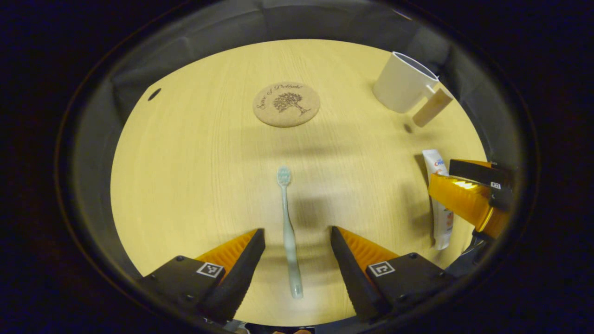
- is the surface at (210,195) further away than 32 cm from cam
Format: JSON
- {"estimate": false}
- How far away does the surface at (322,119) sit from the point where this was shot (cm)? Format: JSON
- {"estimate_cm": 18.8}
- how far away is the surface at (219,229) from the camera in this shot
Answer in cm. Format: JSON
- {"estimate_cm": 14.8}
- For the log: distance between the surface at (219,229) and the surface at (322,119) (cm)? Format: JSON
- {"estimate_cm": 20.9}
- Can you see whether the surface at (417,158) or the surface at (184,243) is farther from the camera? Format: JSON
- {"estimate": "surface at (417,158)"}
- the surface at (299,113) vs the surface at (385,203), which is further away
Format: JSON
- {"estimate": "surface at (299,113)"}
